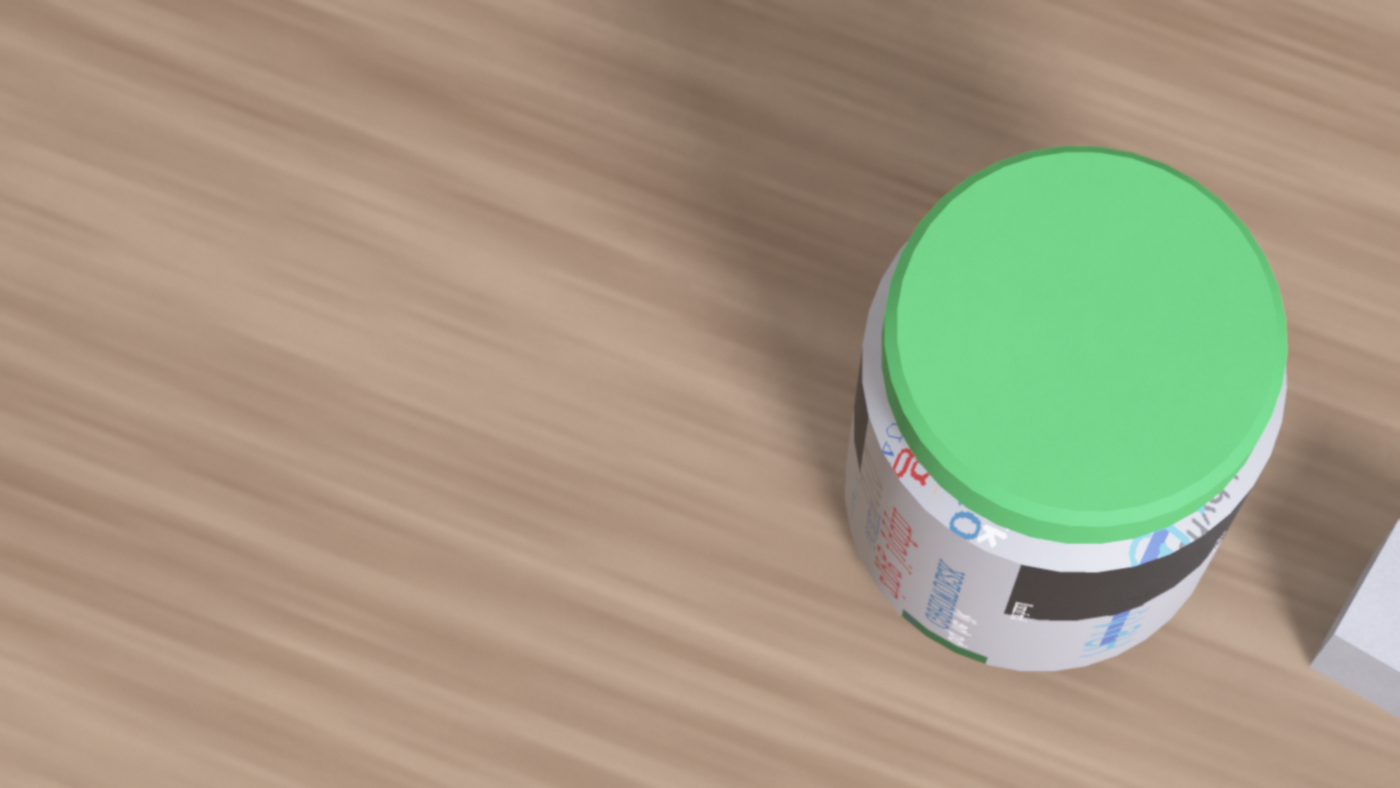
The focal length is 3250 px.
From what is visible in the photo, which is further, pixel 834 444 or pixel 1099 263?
pixel 834 444

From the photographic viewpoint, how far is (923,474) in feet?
1.799

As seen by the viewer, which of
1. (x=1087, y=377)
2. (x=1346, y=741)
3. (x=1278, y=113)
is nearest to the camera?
(x=1087, y=377)

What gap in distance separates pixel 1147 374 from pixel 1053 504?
28mm

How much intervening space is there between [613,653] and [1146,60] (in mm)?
164

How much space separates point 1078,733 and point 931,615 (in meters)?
0.041

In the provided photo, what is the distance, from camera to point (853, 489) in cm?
60.5

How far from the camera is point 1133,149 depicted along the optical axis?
0.656 metres

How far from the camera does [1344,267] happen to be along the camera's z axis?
64.8 cm

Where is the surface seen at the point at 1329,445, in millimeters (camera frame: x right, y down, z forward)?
(123, 10, 636)

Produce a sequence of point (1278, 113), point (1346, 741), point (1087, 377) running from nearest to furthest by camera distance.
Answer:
1. point (1087, 377)
2. point (1346, 741)
3. point (1278, 113)

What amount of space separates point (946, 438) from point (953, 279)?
0.091 feet

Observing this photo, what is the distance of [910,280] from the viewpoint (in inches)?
21.30

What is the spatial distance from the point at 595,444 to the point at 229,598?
0.253 ft

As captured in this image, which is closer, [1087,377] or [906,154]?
[1087,377]

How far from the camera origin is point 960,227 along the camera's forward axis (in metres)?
0.544

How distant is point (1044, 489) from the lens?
1.738ft

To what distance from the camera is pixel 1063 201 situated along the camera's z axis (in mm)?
545

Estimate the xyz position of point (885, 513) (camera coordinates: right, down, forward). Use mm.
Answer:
(33, 21, 577)

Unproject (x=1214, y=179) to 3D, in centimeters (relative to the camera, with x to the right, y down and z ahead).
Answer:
(10.4, -4.3, 65.4)

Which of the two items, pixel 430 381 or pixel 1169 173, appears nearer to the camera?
pixel 1169 173

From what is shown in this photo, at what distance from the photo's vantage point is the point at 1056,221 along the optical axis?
21.42 inches
